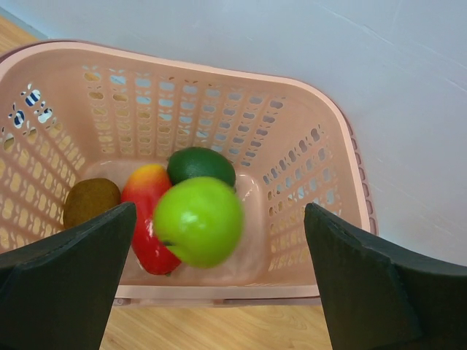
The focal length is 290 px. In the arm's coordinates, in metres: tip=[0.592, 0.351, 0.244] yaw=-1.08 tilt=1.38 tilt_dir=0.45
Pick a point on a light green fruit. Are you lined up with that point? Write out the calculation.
Light green fruit: at (198, 214)
Going straight down, the gripper lands at: (189, 262)
Error right in the picture ≈ 0.002 m
Error up in the picture ≈ 0.036 m
Picture right, in the arm's axes = (cos(yaw), sin(yaw)) = (cos(-1.08), sin(-1.08)) = (0.471, -0.882)
Picture up, in the arm's axes = (-sin(yaw), cos(yaw)) = (0.882, 0.471)
Move = error right × picture right + error up × picture up = 0.002 × (0.471, -0.882) + 0.036 × (0.882, 0.471) = (0.033, 0.015) m
Goal = tip + move = (0.592, 0.351) + (0.033, 0.015) = (0.625, 0.366) m
Length of the move = √(0.033² + 0.015²) = 0.036 m
Lined up (within 0.02 m)? 0.036 ≥ 0.02, so no
